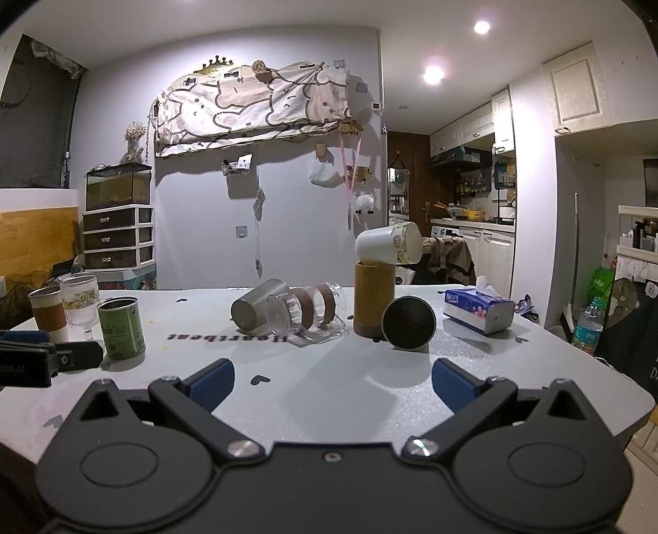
Using depth, how far is the spot at pixel column 405, row 282 from the spot at pixel column 155, row 167, in mm?
=> Roughly 1350 millimetres
does the spot at pixel column 510, row 397 sit closer to the lens than the spot at pixel column 185, row 86 does
=> Yes
The spot at pixel column 559, row 316 vs the tissue box, which is nearer the lens?
=> The tissue box
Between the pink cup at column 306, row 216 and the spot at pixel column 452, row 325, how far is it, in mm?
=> No pink cup in this image
